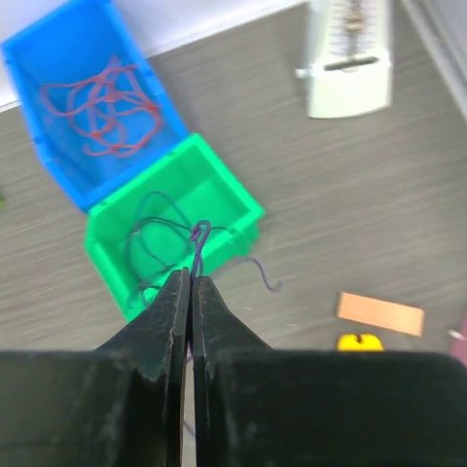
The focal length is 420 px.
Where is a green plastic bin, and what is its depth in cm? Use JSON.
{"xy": [189, 175], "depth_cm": 48.4}
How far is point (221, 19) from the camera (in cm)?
59.3
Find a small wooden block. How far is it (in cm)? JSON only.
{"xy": [395, 316], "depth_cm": 40.0}
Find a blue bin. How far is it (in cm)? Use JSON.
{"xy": [66, 48], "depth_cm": 55.2}
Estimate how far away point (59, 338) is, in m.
0.495
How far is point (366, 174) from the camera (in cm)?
46.7
